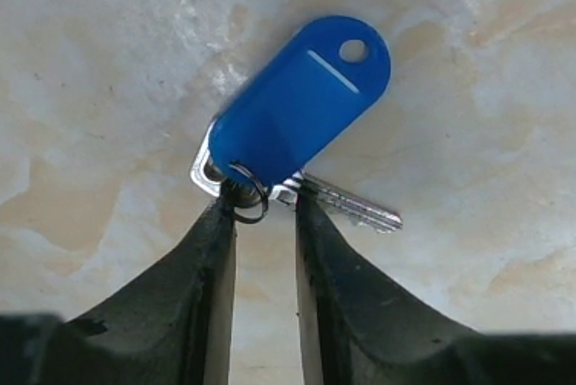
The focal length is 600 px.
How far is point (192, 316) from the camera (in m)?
0.080
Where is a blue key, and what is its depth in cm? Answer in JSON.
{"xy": [328, 75], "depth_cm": 12.5}
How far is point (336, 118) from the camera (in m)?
0.129
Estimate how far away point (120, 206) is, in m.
0.161
